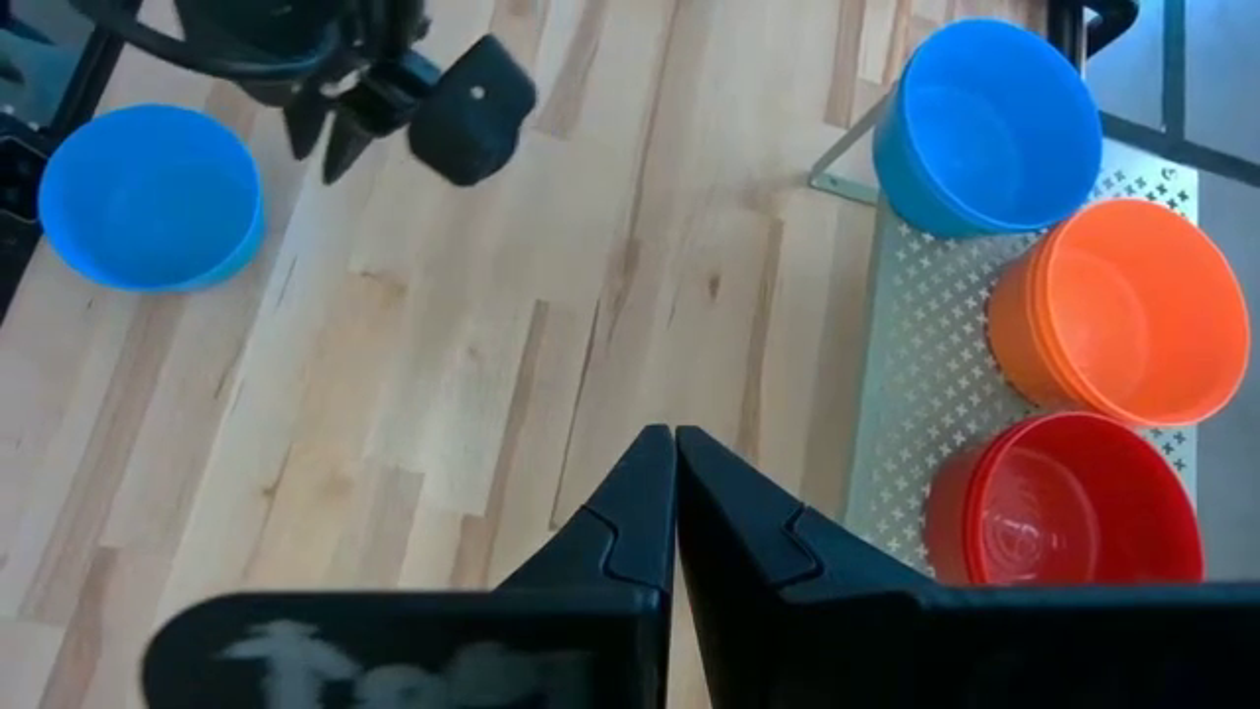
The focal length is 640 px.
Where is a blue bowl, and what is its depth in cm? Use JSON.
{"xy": [150, 188], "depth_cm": 42.0}
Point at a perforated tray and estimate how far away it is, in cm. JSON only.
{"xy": [938, 402], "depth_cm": 35.7}
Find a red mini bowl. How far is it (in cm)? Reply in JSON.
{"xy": [1070, 513], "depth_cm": 34.1}
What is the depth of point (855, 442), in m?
0.345
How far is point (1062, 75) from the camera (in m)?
0.351
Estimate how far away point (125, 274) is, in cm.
39.7
